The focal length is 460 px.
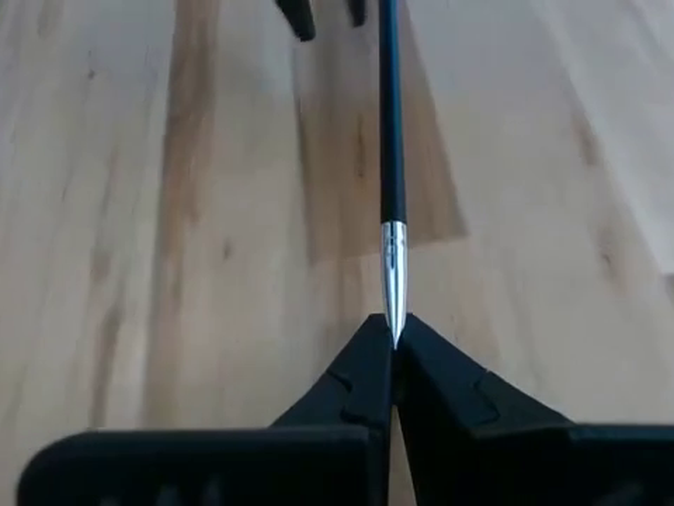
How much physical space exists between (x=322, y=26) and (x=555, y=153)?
8.7cm

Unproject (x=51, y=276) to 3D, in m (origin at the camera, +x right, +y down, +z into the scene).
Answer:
(-0.078, 0.006, 0.126)

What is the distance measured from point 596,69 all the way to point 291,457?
0.469 feet

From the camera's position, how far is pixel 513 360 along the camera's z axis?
10.0cm

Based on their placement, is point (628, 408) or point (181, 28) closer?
point (628, 408)

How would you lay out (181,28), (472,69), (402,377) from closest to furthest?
(402,377) < (472,69) < (181,28)

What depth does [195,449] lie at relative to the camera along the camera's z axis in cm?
3.4

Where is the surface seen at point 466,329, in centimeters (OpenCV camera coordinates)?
(3.0, 1.8, 10.4)

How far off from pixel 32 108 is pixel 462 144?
0.141 metres

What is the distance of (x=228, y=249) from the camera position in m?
0.122

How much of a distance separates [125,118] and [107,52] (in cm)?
3.4

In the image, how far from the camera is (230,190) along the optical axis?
12.9cm

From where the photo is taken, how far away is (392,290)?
0.101m

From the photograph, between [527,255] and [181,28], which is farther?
[181,28]

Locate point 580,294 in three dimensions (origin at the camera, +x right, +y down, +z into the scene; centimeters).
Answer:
(5.7, 1.0, 10.4)

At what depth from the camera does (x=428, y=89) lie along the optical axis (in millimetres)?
135

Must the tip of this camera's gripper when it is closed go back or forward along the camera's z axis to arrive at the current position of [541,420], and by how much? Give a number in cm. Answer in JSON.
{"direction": "back", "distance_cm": 5.0}

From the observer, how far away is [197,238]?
0.409ft

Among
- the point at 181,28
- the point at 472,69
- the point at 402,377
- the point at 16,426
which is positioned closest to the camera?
the point at 402,377

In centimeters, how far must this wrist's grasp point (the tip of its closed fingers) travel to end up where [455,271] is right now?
2.0

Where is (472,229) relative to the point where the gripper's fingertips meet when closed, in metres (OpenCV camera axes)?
(0.020, -0.024, 0.006)

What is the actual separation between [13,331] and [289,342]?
74 mm

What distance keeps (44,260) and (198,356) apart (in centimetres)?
5.6

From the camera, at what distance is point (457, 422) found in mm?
61

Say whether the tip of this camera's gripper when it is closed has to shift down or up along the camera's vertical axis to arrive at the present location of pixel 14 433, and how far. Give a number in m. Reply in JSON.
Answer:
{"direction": "down", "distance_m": 0.024}

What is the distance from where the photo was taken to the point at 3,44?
0.170 m
